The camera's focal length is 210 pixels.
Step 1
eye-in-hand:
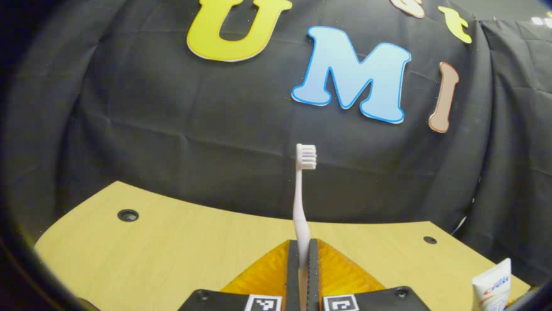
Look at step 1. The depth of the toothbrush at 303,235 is 5.3 inches.
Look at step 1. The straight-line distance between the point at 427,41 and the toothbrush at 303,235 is 38.9 inches.
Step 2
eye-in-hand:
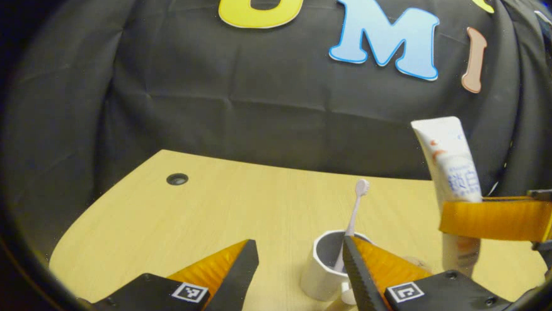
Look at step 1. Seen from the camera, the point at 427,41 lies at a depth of 21.8 inches.
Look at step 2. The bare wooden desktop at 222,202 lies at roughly 17.9 inches from the camera.
